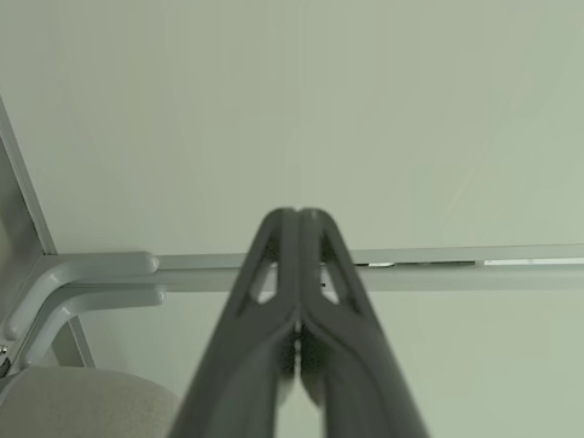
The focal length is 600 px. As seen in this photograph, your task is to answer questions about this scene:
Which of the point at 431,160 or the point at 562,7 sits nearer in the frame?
the point at 562,7

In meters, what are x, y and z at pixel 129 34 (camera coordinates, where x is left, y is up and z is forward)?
(0.196, 0.226, 0.710)

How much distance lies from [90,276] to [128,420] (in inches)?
11.52

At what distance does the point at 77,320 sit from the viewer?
3.249 feet

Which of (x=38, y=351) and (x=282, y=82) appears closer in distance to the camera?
(x=282, y=82)

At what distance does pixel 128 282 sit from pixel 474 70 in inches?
23.24

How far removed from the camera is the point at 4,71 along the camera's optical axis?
0.74 m

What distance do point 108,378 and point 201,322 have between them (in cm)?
25.1

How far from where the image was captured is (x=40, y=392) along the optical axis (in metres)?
0.72

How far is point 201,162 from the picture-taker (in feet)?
2.67

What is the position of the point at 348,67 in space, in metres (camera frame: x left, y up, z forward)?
(-0.071, 0.188, 0.726)

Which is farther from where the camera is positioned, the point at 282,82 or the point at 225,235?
the point at 225,235

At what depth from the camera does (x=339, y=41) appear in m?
0.71

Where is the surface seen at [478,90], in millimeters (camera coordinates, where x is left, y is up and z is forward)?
(-233, 161, 737)

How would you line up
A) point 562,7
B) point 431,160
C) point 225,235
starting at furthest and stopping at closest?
point 225,235 → point 431,160 → point 562,7

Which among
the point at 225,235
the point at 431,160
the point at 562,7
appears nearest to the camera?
the point at 562,7

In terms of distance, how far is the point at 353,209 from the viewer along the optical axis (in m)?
0.85

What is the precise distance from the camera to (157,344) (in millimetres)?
1022

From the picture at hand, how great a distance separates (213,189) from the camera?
837 mm

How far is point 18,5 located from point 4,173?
310 millimetres

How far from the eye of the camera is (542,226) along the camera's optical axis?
0.86 m

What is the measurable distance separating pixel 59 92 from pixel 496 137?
0.57 meters

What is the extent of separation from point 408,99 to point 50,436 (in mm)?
581
